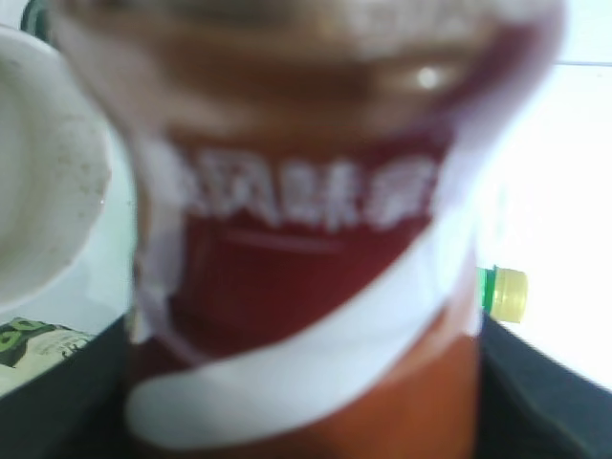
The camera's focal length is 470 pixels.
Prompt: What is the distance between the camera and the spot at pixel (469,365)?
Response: The depth is 7.9 centimeters.

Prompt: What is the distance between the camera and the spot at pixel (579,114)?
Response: The depth is 49.3 centimeters.

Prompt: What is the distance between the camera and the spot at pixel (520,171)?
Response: The depth is 49.0 centimeters.

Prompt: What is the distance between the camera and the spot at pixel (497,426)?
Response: The depth is 6.7 centimeters.

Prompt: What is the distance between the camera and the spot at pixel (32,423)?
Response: The depth is 6.2 centimeters.

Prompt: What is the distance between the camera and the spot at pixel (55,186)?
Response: The depth is 15.7 centimeters.

